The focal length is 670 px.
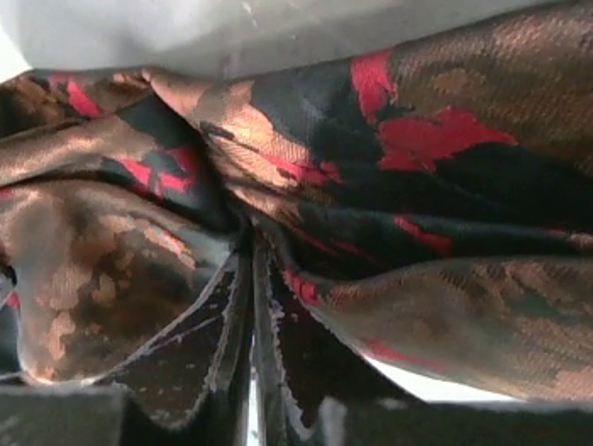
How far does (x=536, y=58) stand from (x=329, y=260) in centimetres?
5.8

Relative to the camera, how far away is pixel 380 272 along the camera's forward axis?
10.8 centimetres

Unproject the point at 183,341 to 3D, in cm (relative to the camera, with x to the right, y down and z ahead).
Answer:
(-1.6, 1.7, 9.5)

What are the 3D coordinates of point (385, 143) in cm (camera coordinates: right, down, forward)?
(1.2, -1.0, 8.7)

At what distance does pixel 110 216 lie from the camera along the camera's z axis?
13.5cm

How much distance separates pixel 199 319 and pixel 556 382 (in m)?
0.05

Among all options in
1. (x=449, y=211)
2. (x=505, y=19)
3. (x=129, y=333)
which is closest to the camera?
(x=505, y=19)

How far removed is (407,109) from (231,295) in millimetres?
49

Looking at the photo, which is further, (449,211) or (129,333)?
(129,333)

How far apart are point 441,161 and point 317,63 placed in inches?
0.95

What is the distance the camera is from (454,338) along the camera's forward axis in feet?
0.30

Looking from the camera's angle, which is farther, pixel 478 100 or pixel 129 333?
pixel 129 333

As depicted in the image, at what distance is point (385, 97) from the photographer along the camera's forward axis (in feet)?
0.27

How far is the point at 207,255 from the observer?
0.14 metres

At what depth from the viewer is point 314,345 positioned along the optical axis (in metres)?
0.09

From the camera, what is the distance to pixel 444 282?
3.52 inches

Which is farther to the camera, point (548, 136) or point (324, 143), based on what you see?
point (324, 143)

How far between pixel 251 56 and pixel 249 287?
0.04 meters

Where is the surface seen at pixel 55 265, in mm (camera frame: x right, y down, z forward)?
(-50, 9, 137)

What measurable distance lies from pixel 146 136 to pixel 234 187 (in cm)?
1.9

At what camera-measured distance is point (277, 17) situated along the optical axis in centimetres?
9.3

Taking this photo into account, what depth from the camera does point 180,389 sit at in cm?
7.7

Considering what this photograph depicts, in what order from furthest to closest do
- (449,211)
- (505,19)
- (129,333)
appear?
(129,333) → (449,211) → (505,19)
